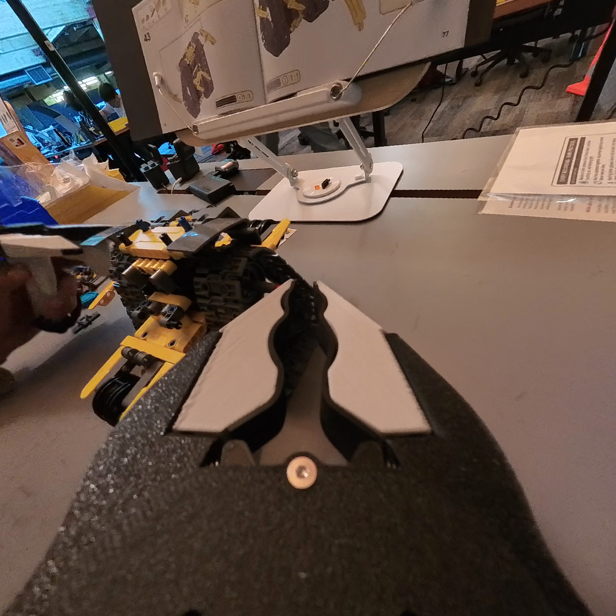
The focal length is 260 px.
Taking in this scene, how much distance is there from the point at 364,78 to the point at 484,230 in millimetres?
182

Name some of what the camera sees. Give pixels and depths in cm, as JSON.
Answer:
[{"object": "open instruction booklet", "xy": [233, 50], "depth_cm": 25.9}, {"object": "grey table", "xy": [466, 300], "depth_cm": 21.6}, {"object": "laminated sheet", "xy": [550, 173], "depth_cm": 29.2}, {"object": "white book stand", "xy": [366, 196], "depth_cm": 36.9}, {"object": "yellow box", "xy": [76, 200], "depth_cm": 73.7}]

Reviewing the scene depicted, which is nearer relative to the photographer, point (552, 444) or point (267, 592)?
point (267, 592)

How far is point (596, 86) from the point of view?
1153 millimetres

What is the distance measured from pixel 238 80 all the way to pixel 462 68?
4.466 m

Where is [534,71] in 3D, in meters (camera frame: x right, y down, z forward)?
(2.211, -2.305, 2.521)

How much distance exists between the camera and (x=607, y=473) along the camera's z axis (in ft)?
0.421

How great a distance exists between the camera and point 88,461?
0.705 feet

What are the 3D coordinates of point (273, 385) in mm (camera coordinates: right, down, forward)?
(-10, 22, 75)

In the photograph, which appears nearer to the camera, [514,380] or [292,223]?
[514,380]

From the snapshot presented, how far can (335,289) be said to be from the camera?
0.269 meters

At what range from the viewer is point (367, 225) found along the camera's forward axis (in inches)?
12.86

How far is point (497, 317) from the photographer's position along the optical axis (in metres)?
0.198

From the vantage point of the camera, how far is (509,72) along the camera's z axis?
272.5 centimetres

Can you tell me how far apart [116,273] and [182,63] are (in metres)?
0.274

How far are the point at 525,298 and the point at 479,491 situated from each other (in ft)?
0.676

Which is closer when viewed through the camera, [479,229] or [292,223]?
[479,229]

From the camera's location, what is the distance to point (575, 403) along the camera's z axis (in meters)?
0.150
